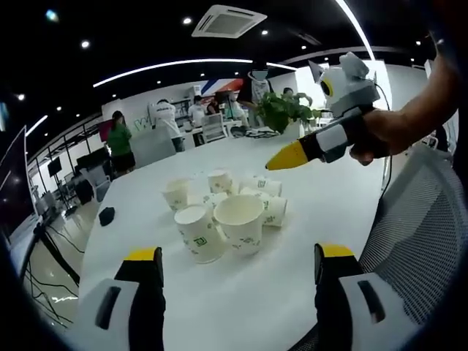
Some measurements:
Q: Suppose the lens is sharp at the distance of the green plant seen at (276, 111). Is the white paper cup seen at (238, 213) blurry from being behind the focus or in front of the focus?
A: in front of the focus
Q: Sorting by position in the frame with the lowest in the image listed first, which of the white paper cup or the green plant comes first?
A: the white paper cup
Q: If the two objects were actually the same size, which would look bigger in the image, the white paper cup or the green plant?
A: the white paper cup
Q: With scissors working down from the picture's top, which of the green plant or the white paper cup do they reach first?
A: the green plant
